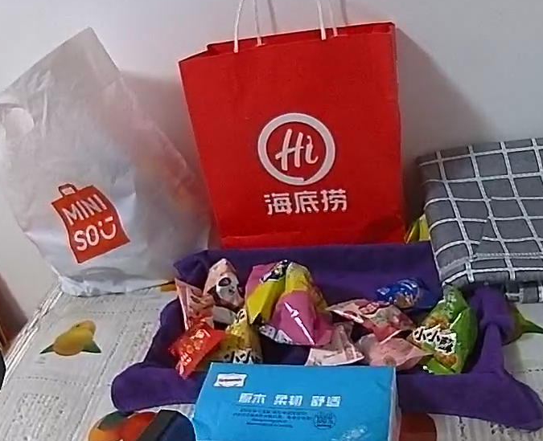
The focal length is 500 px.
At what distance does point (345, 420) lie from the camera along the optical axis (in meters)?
0.322

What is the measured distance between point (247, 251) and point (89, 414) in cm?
26.4

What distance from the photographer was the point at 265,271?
503 millimetres

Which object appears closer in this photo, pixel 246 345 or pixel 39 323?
pixel 246 345

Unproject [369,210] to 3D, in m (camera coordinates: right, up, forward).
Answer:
(0.110, 0.012, 0.551)

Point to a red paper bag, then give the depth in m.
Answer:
[297,138], 0.526 m

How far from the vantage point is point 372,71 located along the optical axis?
1.571 ft

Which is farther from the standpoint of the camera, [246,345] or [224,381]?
[246,345]

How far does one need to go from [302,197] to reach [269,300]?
156 millimetres

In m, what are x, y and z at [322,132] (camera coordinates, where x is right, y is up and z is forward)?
(0.051, 0.093, 0.517)

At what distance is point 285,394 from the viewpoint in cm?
35.4

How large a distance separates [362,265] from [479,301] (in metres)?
0.152

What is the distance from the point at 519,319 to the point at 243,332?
0.893 ft

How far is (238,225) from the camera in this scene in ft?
1.967

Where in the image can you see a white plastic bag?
(83,182)

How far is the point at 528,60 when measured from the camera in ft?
1.755

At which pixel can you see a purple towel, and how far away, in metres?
[156,383], 0.438 metres

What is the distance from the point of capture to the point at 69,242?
0.605m

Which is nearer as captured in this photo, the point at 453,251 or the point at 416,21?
the point at 453,251

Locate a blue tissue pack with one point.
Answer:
[297, 431]

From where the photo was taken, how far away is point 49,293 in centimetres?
67.5
